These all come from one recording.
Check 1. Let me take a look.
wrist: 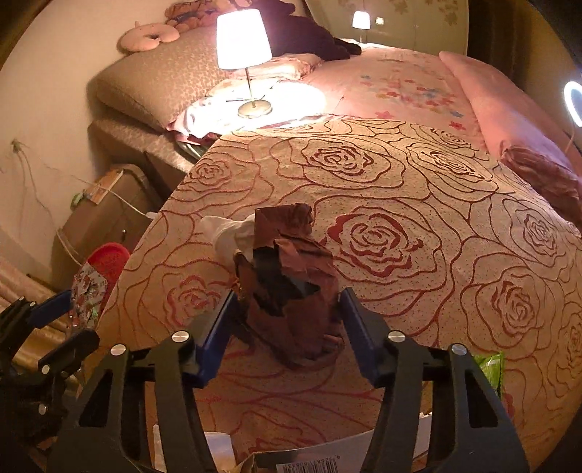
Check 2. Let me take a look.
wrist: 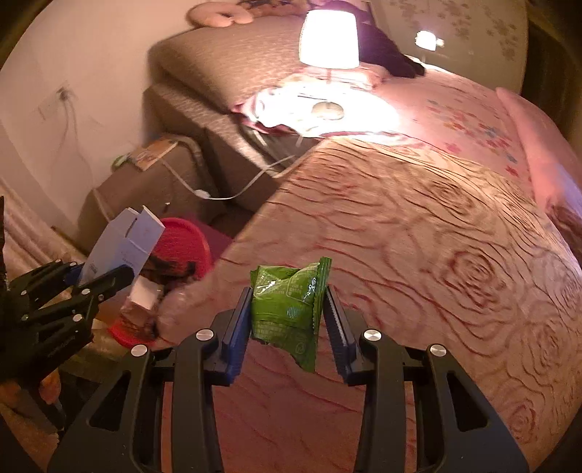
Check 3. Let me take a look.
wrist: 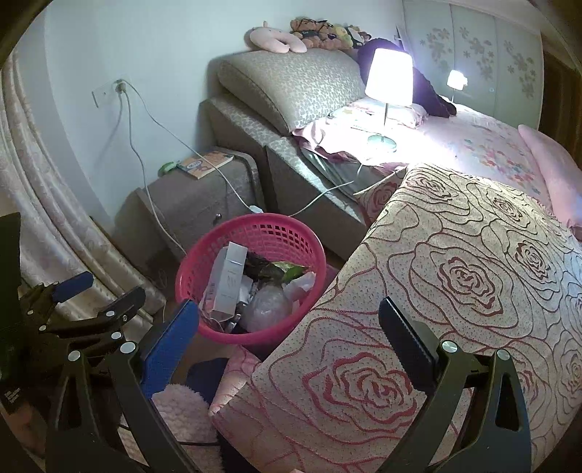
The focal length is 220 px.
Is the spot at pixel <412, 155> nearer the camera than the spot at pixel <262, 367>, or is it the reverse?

spot at pixel <262, 367>

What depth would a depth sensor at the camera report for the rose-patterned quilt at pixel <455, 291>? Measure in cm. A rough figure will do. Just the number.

15

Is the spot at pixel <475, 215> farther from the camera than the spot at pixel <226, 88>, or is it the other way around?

spot at pixel <226, 88>

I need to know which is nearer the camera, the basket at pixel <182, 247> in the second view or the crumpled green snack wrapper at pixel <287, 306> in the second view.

crumpled green snack wrapper

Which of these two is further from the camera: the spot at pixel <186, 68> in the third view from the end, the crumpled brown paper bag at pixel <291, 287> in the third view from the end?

spot at pixel <186, 68> in the third view from the end

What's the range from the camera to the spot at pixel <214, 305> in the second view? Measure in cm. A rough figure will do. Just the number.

17

